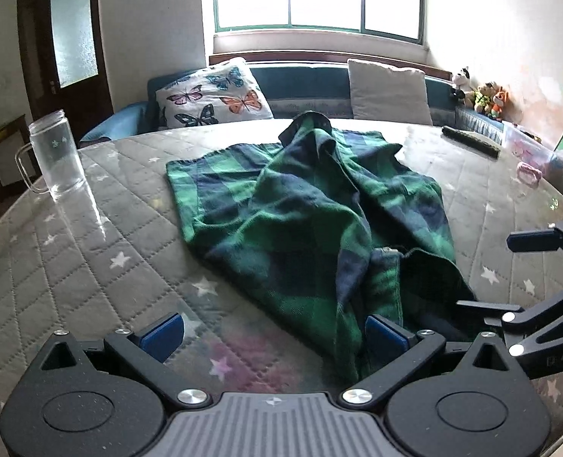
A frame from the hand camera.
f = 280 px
Between point (411, 374) and point (287, 13), how much farther out is the latter? (Unit: metres)
It's 2.02 metres deeper.
Between point (385, 215) and point (410, 28), how much farther out is the latter? (Unit: metres)
It's 1.88 metres deeper.
Between point (178, 111) and point (337, 63), how much farther out is the latter? (Unit: metres)
It's 0.37 metres deeper.
What depth does the camera see point (192, 36) at? (Unit: metres)
Point (192, 36) sits about 1.58 metres away.
What's the length of the vector from point (411, 374) to point (192, 36)? (Unit: metres)
Around 2.15 metres.
